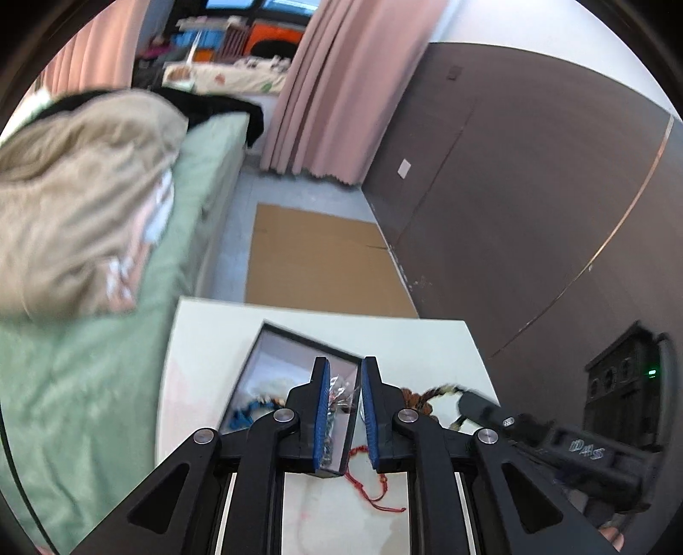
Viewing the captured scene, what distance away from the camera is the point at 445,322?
0.408 meters

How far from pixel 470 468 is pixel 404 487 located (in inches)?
8.63

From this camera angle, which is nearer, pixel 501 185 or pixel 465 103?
pixel 501 185

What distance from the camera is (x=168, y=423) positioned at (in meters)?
0.184

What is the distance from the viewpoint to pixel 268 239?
1.082 meters

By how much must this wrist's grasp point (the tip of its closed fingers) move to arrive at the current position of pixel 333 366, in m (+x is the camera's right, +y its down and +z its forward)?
(-0.010, 0.036, 0.131)

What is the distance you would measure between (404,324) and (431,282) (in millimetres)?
702

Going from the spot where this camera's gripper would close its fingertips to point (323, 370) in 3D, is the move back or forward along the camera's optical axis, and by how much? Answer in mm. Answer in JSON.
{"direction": "back", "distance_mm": 25}

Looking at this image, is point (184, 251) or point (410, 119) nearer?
point (184, 251)

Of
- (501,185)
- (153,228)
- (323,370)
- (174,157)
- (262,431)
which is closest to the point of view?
(262,431)

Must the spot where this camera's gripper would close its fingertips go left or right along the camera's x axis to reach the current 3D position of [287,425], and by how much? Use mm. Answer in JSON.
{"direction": "left", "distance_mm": 17}

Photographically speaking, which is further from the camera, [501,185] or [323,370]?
[501,185]

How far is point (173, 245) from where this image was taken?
1.104 feet

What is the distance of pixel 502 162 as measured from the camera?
2.224ft

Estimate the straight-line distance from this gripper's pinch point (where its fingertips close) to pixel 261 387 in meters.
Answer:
0.147

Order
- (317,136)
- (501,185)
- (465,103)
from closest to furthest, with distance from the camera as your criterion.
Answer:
(501,185)
(465,103)
(317,136)

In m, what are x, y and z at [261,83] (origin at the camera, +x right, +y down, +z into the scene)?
(-0.465, -1.206, 1.072)

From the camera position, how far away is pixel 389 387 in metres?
0.100

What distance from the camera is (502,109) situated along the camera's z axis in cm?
63.3

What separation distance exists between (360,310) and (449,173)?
0.670m

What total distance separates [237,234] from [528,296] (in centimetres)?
109.8

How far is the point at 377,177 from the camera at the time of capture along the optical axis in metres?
1.524

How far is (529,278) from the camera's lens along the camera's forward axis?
0.605 metres

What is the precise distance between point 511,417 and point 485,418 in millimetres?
18

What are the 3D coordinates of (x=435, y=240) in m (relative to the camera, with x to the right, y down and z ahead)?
(0.374, -0.228, 1.007)

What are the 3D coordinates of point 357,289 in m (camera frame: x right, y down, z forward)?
(0.056, -0.028, 1.060)

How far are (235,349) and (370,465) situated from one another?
18.9 centimetres
